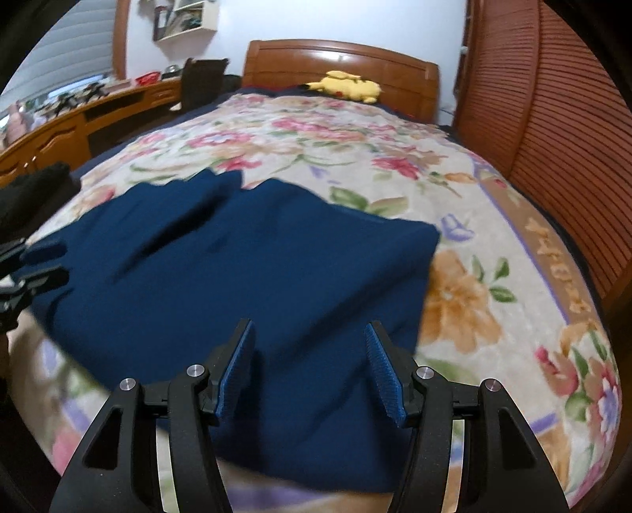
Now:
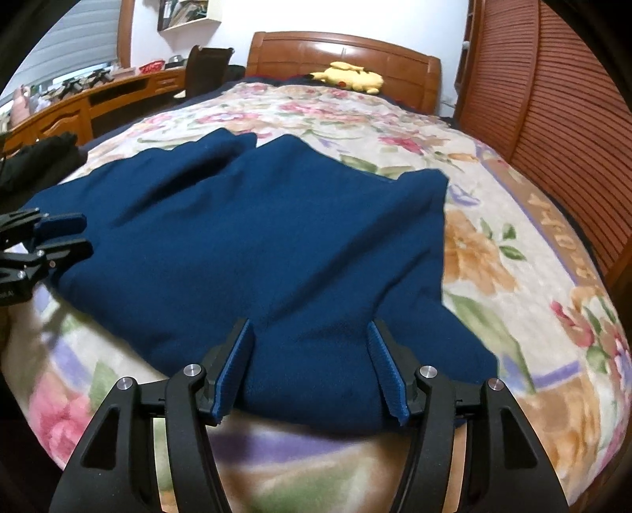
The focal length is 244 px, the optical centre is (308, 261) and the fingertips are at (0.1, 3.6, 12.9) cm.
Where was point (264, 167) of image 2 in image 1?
[252, 219]
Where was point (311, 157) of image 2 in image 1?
[300, 203]
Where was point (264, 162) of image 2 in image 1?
[251, 213]
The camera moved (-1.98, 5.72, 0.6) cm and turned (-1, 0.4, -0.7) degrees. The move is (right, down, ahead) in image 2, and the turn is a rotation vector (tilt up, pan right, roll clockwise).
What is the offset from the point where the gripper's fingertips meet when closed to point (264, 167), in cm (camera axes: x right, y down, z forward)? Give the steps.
Same point in image 1: (252, 219)
Lens distortion: too large to triangulate
Depth by eye ≈ 25.5 cm
Right of the camera ≈ -5.0 cm
Down from the camera ≈ -10.4 cm
From the fingertips = (right, down, depth) - fingertips = (-5.0, -10.4, 25.5) - (0.1, 3.6, 12.9) = (-5.1, -14.0, 12.6) cm
Would the fingertips close on that exact spot? no
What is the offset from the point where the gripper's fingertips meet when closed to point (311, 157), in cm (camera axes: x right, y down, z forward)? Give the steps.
Same point in image 1: (300, 203)
Lens distortion: too large to triangulate
Depth by eye ≈ 29.5 cm
Right of the camera ≈ 0.4 cm
Down from the camera ≈ -13.4 cm
From the fingertips = (right, down, depth) - fingertips = (0.4, -13.4, 29.5) - (0.1, 3.6, 12.9) = (0.3, -17.0, 16.6) cm
Would the fingertips close on that exact spot? no
